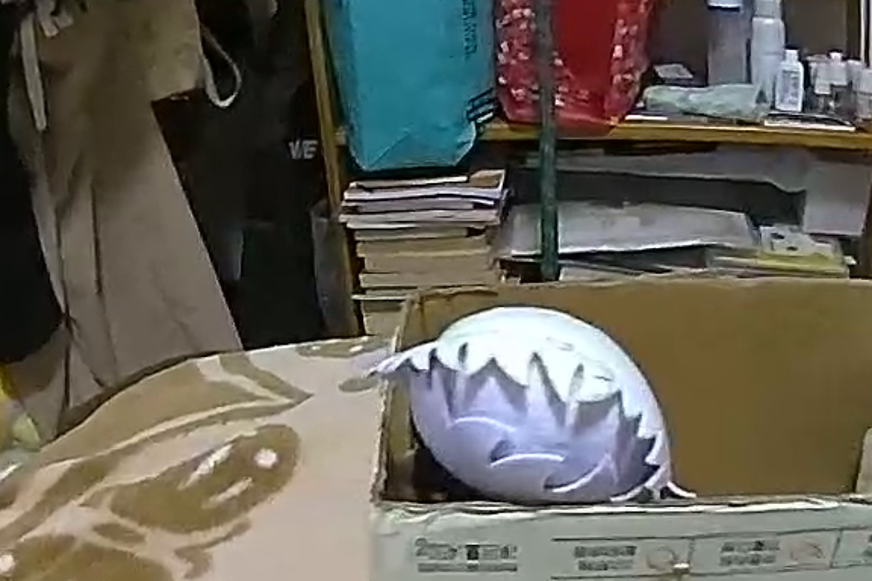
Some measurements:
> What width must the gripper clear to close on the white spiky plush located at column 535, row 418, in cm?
5.9 cm
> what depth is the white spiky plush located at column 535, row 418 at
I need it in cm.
20.7 cm
